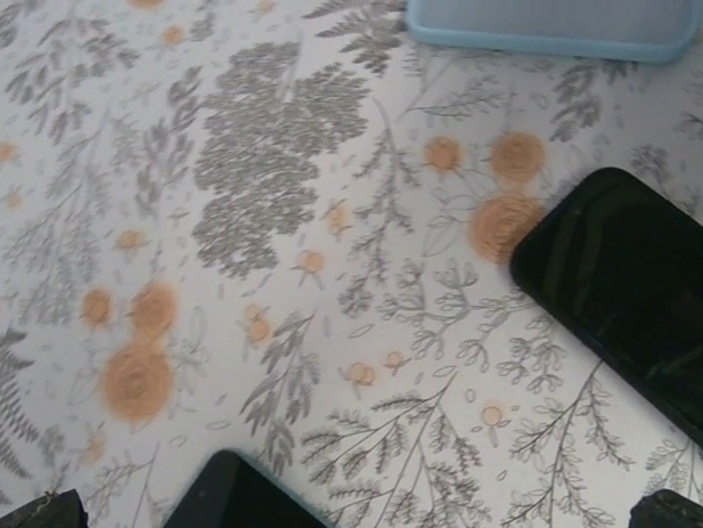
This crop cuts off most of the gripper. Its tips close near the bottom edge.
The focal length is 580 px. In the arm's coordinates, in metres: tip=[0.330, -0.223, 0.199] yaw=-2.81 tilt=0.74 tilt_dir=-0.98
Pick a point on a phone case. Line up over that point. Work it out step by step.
Phone case: pixel (250, 462)
Where the gripper would land: (448, 494)
Offset right in the picture ≈ -0.100 m
Offset up in the picture ≈ 0.016 m
Picture right, in the arm's axes = (cos(yaw), sin(yaw)) = (cos(-2.81), sin(-2.81)) = (-0.946, -0.326)
Picture up, in the arm's axes = (-sin(yaw), cos(yaw)) = (0.326, -0.946)
Move = offset right * picture right + offset up * picture up = -0.100 * (-0.946, -0.326) + 0.016 * (0.326, -0.946) = (0.100, 0.017) m
Target = tip + move = (0.330, -0.223) + (0.100, 0.017) = (0.430, -0.206) m
Length of the move = sqrt(0.100^2 + 0.017^2) = 0.101 m
Lined up to begin with (within 0.02 m)? 0.101 >= 0.02, so no
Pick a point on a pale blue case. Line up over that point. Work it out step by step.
Pale blue case: pixel (618, 29)
Where the gripper would land: (448, 494)
Offset right in the picture ≈ 0.104 m
Offset up in the picture ≈ 0.238 m
Picture right, in the arm's axes = (cos(yaw), sin(yaw)) = (cos(-2.81), sin(-2.81)) = (-0.946, -0.326)
Picture up, in the arm's axes = (-sin(yaw), cos(yaw)) = (0.326, -0.946)
Move = offset right * picture right + offset up * picture up = 0.104 * (-0.946, -0.326) + 0.238 * (0.326, -0.946) = (-0.021, -0.259) m
Target = tip + move = (0.330, -0.223) + (-0.021, -0.259) = (0.309, -0.482) m
Length of the move = sqrt((-0.021)^2 + (-0.259)^2) = 0.260 m
Lined up to begin with (within 0.02 m)? 0.260 >= 0.02, so no
